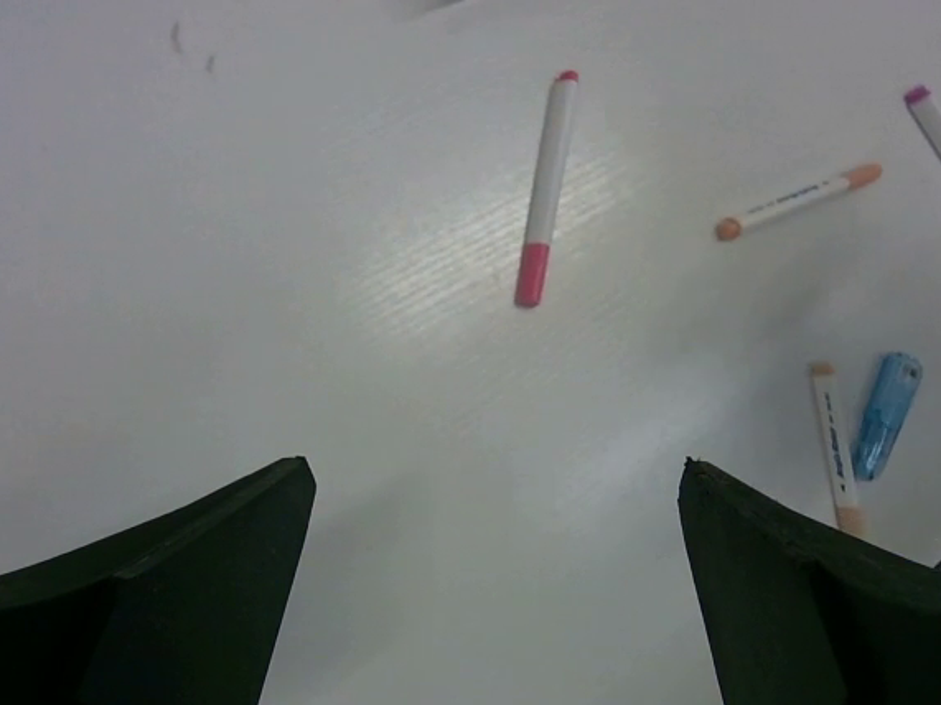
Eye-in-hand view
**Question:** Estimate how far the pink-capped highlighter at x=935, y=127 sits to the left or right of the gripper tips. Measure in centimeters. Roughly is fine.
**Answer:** 28 to the right

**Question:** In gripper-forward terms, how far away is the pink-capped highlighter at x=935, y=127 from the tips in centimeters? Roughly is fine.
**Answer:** 32

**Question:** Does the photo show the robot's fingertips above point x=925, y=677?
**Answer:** yes

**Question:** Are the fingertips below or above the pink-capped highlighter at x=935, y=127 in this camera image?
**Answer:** below

